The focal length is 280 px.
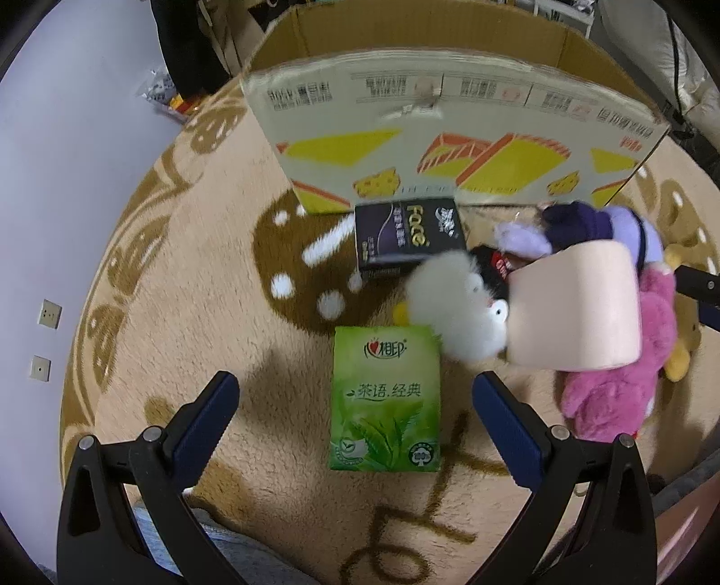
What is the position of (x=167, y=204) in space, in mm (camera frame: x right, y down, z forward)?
(-208, -98, 242)

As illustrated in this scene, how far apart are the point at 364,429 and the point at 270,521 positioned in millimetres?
107

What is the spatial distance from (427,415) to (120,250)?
1.150ft

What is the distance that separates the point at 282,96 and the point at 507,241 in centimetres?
13.3

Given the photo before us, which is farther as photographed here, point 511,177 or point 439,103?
point 511,177

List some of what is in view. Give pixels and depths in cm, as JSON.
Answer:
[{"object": "green tissue pack", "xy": [385, 398], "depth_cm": 11.9}]

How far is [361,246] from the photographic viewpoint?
0.513ft

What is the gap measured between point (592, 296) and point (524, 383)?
0.079 metres

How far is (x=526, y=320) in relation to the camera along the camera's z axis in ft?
0.382

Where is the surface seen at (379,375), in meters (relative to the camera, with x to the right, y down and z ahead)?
(0.010, 0.037, 0.123)

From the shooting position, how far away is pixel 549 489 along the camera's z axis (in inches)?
1.61

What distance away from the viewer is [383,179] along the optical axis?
0.485 feet

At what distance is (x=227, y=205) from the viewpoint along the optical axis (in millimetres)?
208

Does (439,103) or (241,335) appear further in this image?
(241,335)

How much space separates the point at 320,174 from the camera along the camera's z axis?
141mm

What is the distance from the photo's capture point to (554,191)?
0.143 meters

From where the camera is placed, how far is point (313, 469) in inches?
5.49
